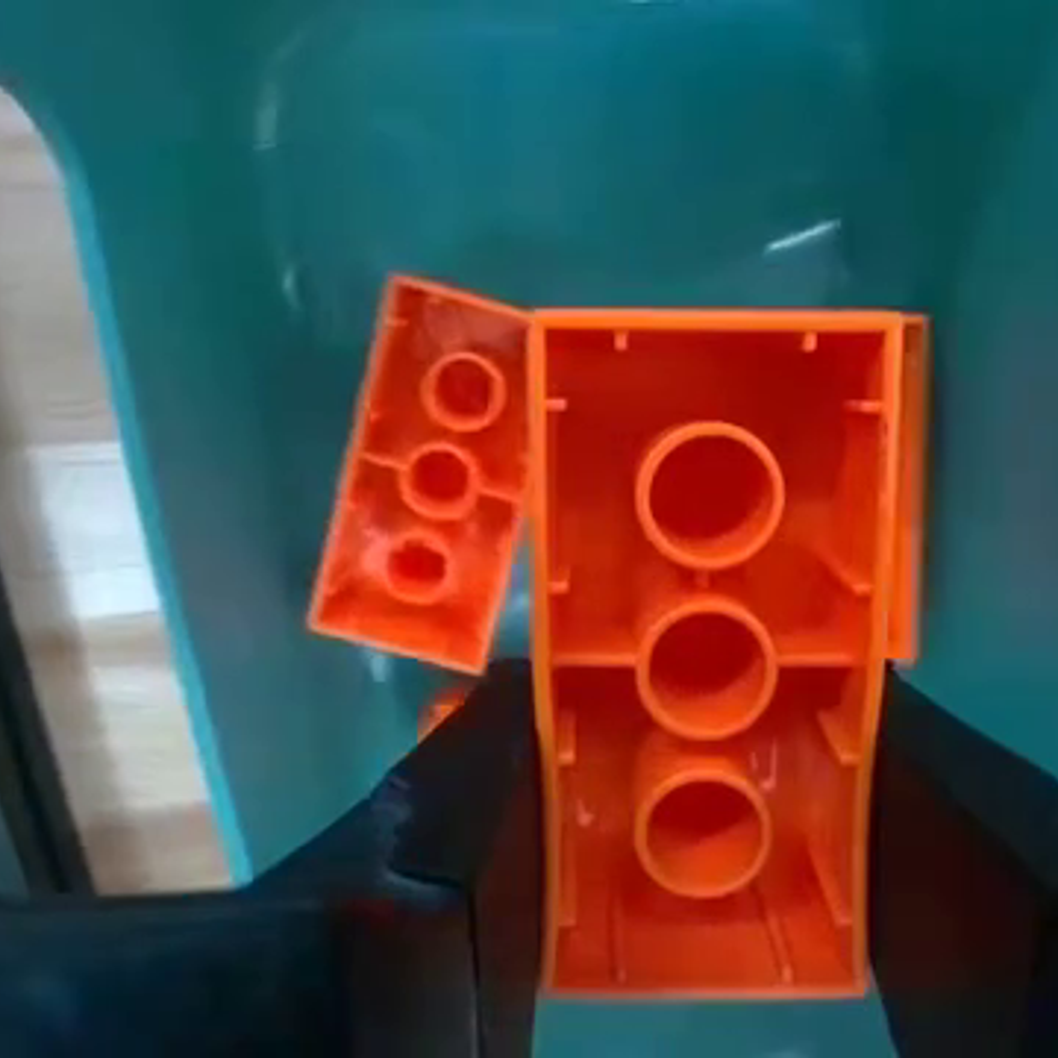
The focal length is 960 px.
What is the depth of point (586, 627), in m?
0.085
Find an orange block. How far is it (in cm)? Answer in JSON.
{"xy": [712, 424], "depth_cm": 7.7}
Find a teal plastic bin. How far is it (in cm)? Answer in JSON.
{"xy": [962, 160], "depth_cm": 15.7}
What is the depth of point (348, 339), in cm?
17.7
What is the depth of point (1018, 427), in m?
0.155
